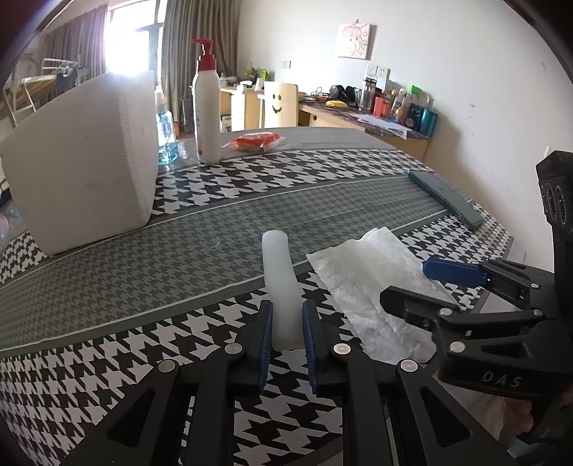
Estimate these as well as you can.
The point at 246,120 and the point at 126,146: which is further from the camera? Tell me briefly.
My answer is the point at 246,120.
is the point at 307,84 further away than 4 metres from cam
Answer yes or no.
No.
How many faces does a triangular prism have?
Five faces
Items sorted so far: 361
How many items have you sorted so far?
I have sorted 361 items so far.
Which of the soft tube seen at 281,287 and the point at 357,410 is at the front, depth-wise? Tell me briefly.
The point at 357,410, I think.
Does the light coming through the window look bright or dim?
Very bright
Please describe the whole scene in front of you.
You are looking across a table covered with a black, grey and white patterned cloth, with a whitish tube-like object and a white cloth lying near your black gripper. A white bottle with a red top and a clear bottle stand towards the far side, near a large white object on the left. Behind the table there are curtains, a bright window and a wooden counter holding various jars and containers.
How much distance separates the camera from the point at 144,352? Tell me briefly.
Roughly 0.110 metres from the viewpoint.
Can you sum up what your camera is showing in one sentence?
A black gripper reaches over a table with a patterned black-and-white cloth, where a pale tube-shaped object and a crumpled white cloth are lying.
